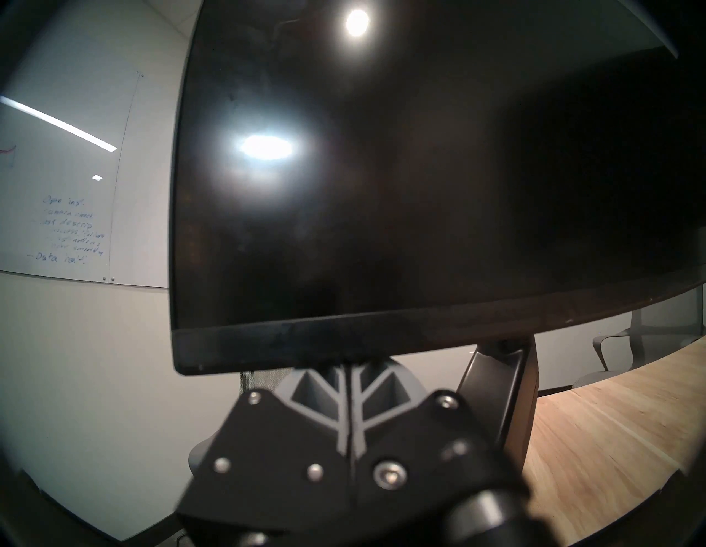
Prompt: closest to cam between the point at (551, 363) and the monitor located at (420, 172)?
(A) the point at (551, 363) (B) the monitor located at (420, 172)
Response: B

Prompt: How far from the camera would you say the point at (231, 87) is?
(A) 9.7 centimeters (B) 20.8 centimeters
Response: A

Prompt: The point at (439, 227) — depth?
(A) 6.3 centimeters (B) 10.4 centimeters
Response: B

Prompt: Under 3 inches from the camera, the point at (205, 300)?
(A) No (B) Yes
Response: A

